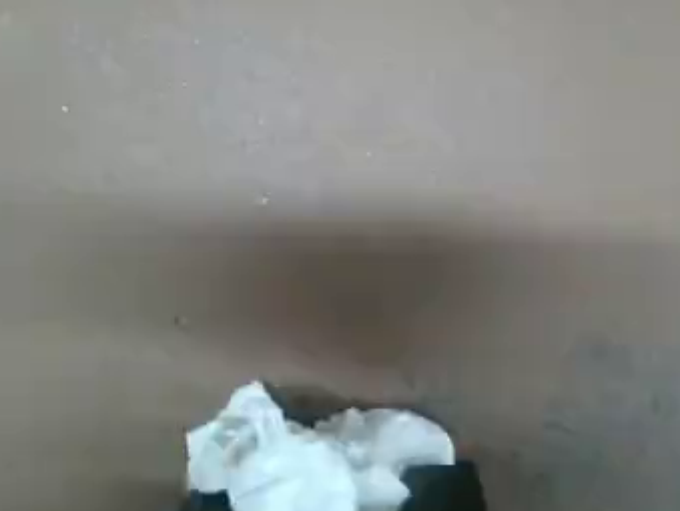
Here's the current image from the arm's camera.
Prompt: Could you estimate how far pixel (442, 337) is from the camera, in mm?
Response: 179 millimetres

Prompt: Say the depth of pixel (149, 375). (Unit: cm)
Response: 18.2 centimetres

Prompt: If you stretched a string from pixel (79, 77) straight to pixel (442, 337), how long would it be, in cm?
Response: 10.1 centimetres

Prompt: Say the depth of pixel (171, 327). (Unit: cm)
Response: 18.1 centimetres

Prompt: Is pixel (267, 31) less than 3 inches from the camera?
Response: no

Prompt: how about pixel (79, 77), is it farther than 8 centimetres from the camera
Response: yes

